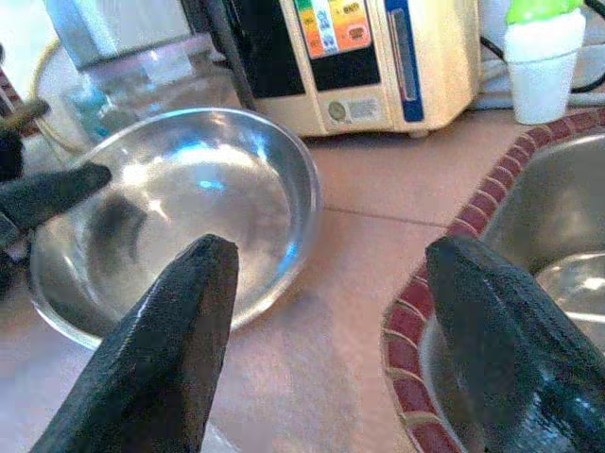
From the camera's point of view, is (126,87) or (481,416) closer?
(481,416)

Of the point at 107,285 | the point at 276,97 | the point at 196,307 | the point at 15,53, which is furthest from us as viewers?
the point at 15,53

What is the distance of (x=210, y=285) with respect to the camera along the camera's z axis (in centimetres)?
7.6

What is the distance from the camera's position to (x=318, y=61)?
352 mm

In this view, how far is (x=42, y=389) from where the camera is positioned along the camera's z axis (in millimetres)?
212

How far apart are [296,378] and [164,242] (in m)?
0.144

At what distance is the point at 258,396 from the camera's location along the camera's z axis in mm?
166

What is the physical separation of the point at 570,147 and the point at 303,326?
0.272m

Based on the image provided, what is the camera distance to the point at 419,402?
5.74 inches

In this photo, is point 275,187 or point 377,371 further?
point 275,187

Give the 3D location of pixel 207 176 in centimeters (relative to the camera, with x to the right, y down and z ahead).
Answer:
(-7.3, -3.3, 28.3)

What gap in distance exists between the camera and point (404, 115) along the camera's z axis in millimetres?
330

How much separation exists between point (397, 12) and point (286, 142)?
0.456ft

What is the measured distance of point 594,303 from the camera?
31.7cm

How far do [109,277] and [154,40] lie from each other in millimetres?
216

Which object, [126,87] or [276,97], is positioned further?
[276,97]

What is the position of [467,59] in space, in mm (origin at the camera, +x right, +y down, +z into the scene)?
(145, -143, 332)

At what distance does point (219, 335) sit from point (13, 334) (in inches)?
10.85

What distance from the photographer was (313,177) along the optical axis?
0.769 feet

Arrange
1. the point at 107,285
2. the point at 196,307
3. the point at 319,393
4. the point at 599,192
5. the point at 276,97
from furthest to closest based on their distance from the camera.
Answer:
1. the point at 276,97
2. the point at 599,192
3. the point at 107,285
4. the point at 319,393
5. the point at 196,307

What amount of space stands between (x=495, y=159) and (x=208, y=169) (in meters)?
0.223

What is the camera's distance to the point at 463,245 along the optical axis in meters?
0.089

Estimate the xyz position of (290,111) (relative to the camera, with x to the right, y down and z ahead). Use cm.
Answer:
(-1.5, -11.8, 40.7)
